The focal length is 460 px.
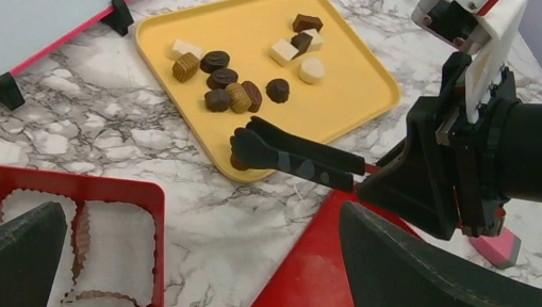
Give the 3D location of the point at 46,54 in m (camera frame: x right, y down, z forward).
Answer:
(-0.210, -0.092, 0.411)

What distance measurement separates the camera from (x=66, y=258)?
341 millimetres

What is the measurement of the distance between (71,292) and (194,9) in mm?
352

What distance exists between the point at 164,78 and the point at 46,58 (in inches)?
4.71

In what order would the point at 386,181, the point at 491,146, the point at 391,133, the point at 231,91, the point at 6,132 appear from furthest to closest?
the point at 391,133
the point at 231,91
the point at 6,132
the point at 386,181
the point at 491,146

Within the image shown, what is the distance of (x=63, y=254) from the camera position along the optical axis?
13.44 inches

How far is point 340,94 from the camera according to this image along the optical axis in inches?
23.30

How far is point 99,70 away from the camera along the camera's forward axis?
0.457 meters

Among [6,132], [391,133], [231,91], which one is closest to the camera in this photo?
[6,132]

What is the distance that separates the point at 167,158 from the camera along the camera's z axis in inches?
17.43

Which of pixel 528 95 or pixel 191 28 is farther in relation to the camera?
pixel 528 95

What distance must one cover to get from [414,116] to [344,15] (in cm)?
45.4

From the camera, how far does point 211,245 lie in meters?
0.419

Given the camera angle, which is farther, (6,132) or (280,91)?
(280,91)

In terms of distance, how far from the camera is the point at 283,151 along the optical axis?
39.4cm

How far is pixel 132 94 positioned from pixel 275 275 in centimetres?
22.8

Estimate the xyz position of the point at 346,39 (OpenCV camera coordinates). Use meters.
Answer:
(0.103, -0.157, 0.653)

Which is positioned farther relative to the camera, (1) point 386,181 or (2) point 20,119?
(2) point 20,119

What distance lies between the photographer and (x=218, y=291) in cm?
40.1

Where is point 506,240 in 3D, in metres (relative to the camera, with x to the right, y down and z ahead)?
(0.271, 0.101, 0.563)

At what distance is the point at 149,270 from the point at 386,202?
19.3 centimetres

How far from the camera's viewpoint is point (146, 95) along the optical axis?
1.533ft

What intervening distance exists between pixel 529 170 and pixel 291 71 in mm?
350
